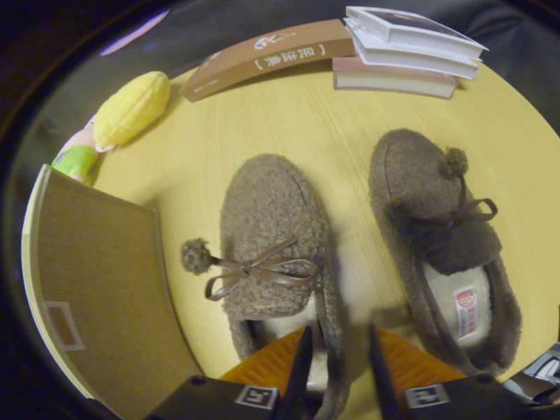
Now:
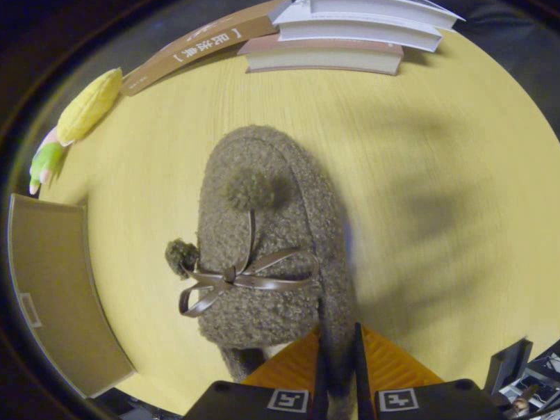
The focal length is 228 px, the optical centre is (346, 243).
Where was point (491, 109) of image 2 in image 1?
[514, 122]
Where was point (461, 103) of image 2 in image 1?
[497, 119]
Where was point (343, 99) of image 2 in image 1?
[429, 118]
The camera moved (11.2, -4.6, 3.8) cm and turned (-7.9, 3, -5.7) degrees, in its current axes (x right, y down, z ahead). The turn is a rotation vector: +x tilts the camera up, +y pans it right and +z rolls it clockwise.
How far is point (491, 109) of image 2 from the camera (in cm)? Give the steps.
Same point in image 1: (514, 122)
Lens distortion: too large to triangulate
Estimated depth ~ 18.7 cm
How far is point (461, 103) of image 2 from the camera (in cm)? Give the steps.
Same point in image 1: (497, 119)
Lens distortion: too large to triangulate
Estimated depth ~ 18.1 cm
